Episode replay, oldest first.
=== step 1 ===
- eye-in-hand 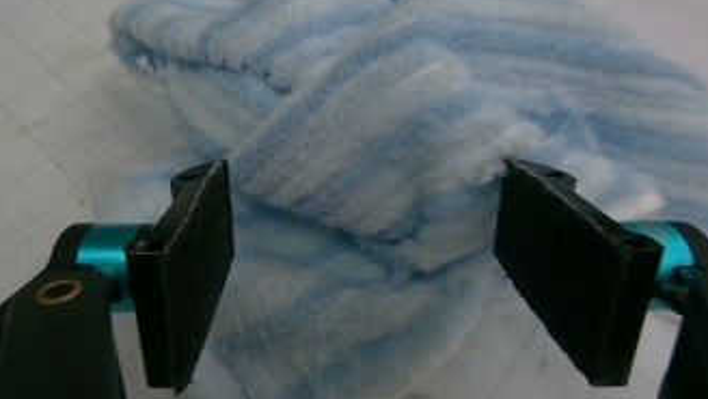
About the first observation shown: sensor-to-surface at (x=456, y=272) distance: 12.2 centimeters.
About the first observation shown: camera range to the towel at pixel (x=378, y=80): 11.3 centimeters.
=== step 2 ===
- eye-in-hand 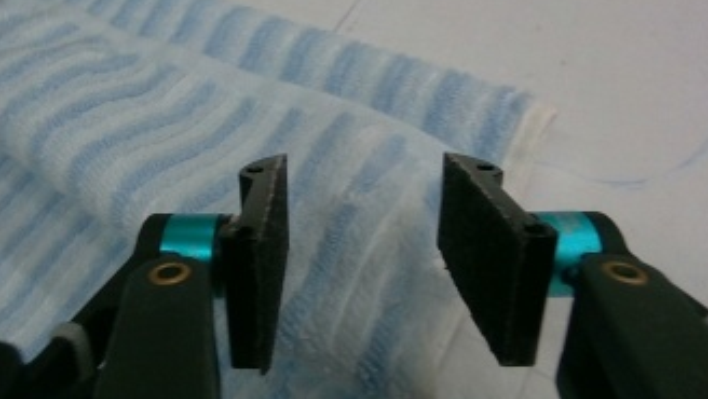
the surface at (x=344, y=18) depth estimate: 19.2 centimeters.
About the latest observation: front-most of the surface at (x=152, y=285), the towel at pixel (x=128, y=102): The surface at (x=152, y=285).
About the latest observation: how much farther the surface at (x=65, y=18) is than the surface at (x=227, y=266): 12.5 centimeters.
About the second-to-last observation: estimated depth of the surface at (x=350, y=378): 10.6 centimeters.
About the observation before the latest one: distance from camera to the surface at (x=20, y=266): 13.3 centimeters.
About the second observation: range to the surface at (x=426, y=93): 16.5 centimeters.
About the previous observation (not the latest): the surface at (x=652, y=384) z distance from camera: 13.6 centimeters.
